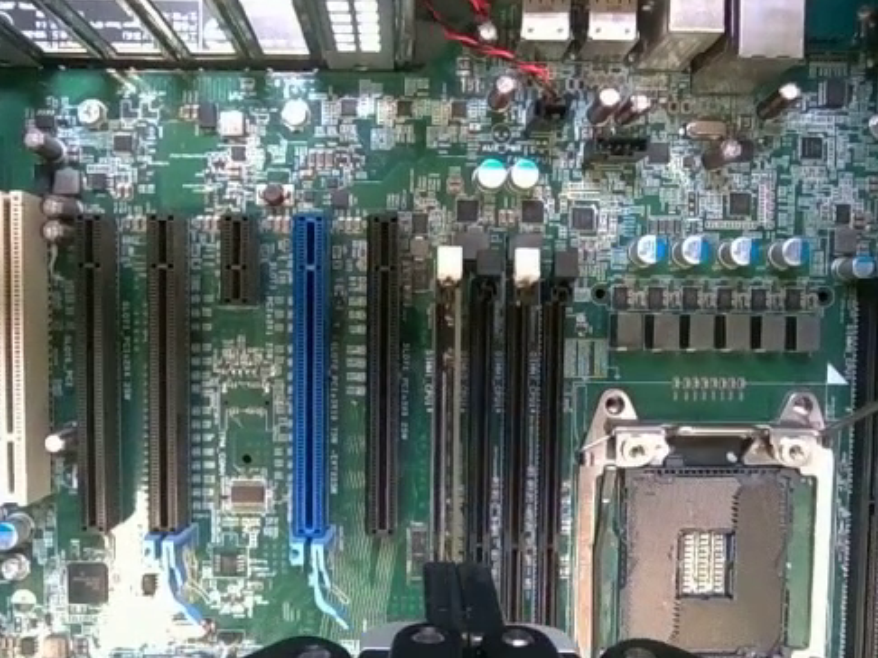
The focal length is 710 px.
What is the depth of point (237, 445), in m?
0.208
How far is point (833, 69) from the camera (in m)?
0.204
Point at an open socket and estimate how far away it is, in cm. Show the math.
Pixel: (712, 557)
Edges: (574, 540), (829, 545)
Apparent span = √((829 − 574)² + (545 − 540)²) = 255 px
Real span ≈ 7.7 cm
Depth = focal length × real span / apparent span = 710 × 7.7 / 255 = 21.4 cm
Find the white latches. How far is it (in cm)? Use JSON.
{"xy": [450, 261], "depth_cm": 18.8}
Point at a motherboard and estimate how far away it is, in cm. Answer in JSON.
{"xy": [244, 449], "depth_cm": 20.9}
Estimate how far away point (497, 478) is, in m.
0.207
